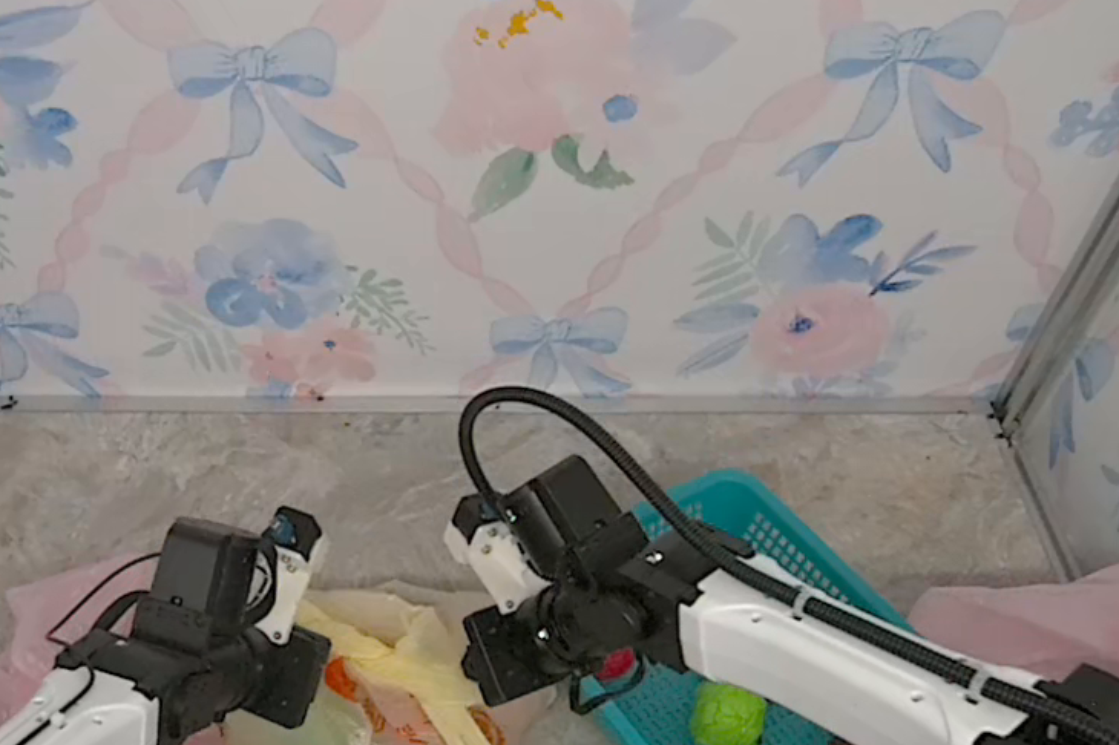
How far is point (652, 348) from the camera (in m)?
1.232
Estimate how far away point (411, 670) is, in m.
0.890
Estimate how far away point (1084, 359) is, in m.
1.167
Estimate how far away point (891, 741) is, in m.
0.550
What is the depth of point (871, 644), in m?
0.567
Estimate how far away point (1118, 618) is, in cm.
87.7
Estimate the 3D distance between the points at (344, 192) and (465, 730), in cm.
52.0
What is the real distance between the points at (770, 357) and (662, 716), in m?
0.458
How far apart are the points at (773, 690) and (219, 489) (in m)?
0.687
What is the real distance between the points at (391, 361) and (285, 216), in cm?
20.3
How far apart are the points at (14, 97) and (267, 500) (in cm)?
43.2
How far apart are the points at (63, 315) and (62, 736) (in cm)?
71.5
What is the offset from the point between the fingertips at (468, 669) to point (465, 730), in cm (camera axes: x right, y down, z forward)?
-0.3, 4.7, -0.9
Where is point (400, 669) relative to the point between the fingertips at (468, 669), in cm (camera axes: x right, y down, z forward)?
-5.3, -0.1, -1.1
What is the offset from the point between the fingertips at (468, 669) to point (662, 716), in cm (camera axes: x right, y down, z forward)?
17.4, 5.3, 9.2
